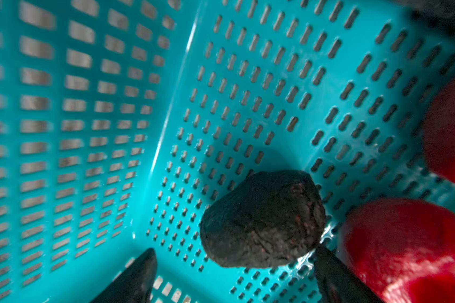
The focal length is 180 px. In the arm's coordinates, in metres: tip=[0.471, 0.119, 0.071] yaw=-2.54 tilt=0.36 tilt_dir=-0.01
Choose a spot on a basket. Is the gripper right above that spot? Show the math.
Basket: at (86, 139)
Spot straight below the gripper: (238, 247)
Offset right in the picture ≈ -0.085 m
Offset up in the picture ≈ 0.056 m
Picture right, in the arm's axes = (cos(yaw), sin(yaw)) = (cos(-2.54), sin(-2.54)) = (-0.824, -0.566)
Picture up, in the arm's axes = (-sin(yaw), cos(yaw)) = (0.566, -0.824)
Move = offset right * picture right + offset up * picture up = -0.085 * (-0.824, -0.566) + 0.056 * (0.566, -0.824) = (0.102, 0.002) m
Goal = tip + move = (0.471, 0.119) + (0.102, 0.002) = (0.573, 0.121) m
Length of the move = sqrt(0.102^2 + 0.002^2) = 0.102 m
Lined up (within 0.02 m)? 0.102 >= 0.02, so no
